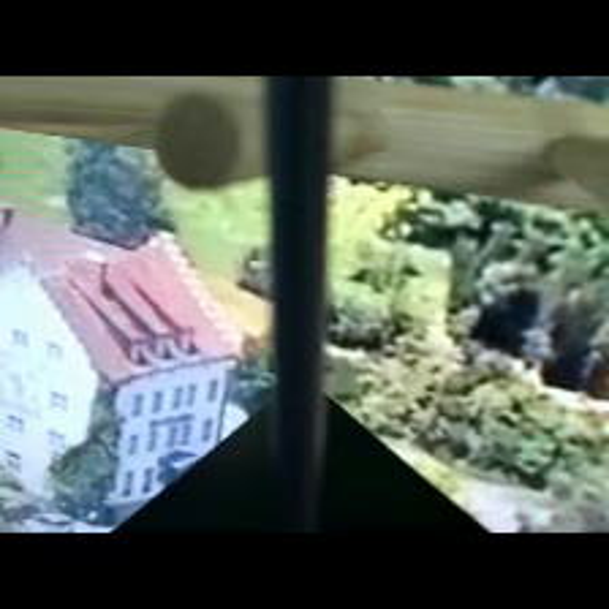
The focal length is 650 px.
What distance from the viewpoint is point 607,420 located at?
0.145 metres
